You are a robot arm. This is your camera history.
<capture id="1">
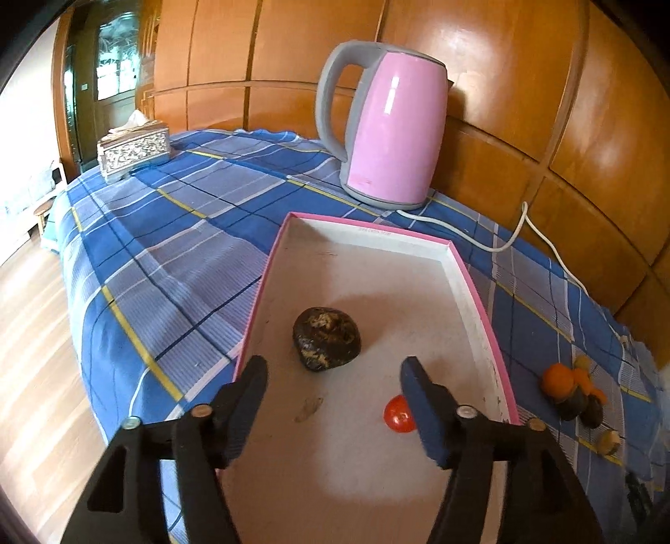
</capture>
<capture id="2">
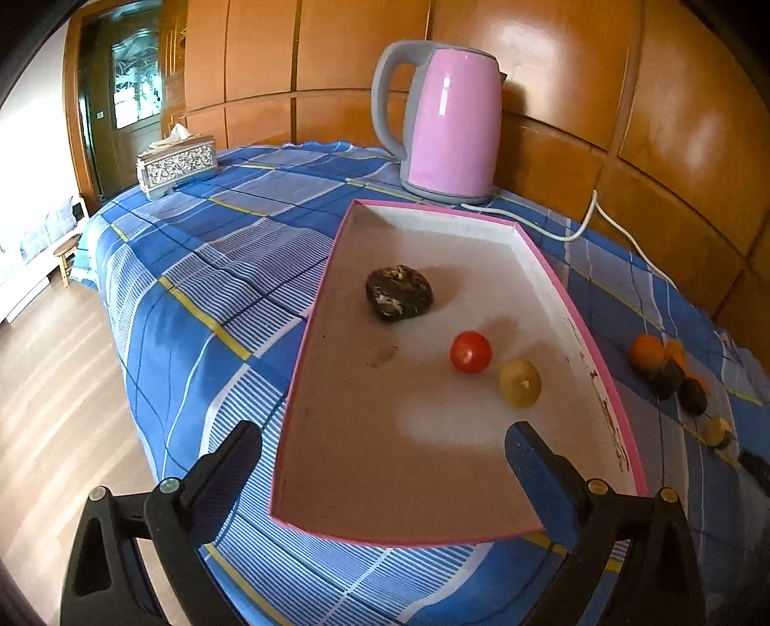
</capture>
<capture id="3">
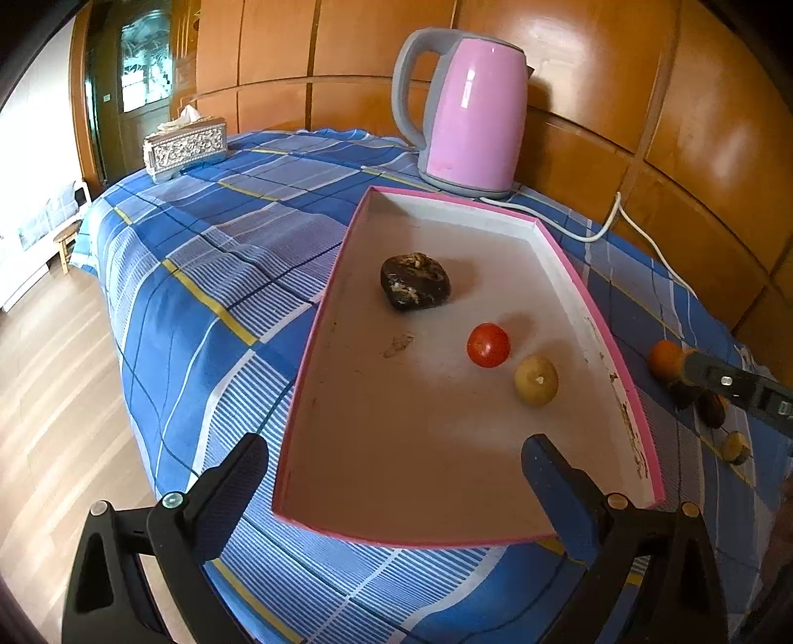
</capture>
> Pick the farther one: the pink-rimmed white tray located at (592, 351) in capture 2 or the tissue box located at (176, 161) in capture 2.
the tissue box
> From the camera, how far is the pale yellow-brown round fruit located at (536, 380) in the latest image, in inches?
6.0in
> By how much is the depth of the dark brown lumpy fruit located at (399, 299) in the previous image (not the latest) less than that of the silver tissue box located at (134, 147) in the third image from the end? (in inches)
6.2in
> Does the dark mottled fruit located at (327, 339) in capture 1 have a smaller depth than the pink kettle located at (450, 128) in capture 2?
yes
